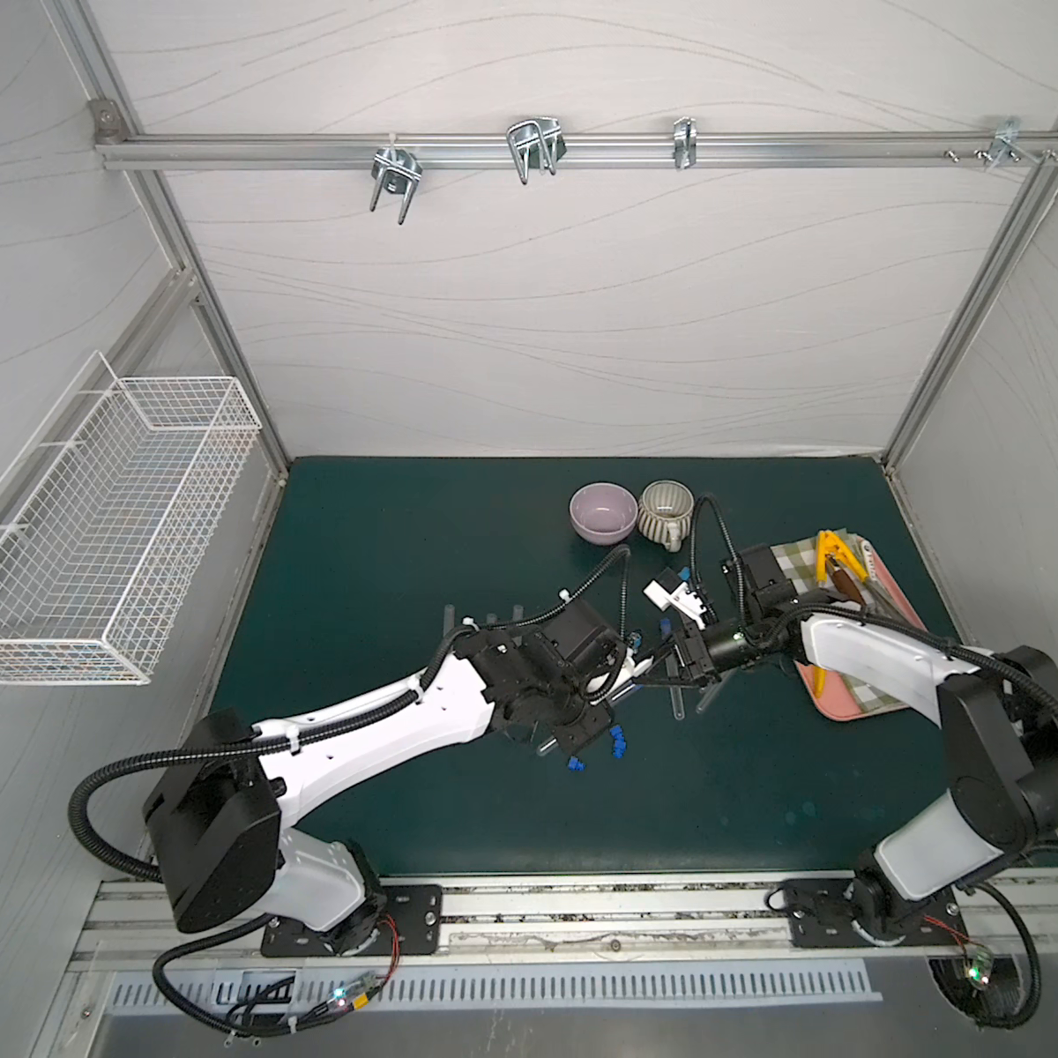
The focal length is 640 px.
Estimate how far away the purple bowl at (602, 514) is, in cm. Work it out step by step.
Real span ≈ 11.7 cm
Edge pixels: (568, 514), (637, 514)
Span in pixels = 637 − 568 = 69 px
Distance = focal length × real span / span in pixels = 640 × 11.7 / 69 = 108.5 cm
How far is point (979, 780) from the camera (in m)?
0.475
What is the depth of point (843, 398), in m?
1.181
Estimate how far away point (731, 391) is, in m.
1.161
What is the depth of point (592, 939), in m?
0.740
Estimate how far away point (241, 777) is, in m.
0.482
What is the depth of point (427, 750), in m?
0.526
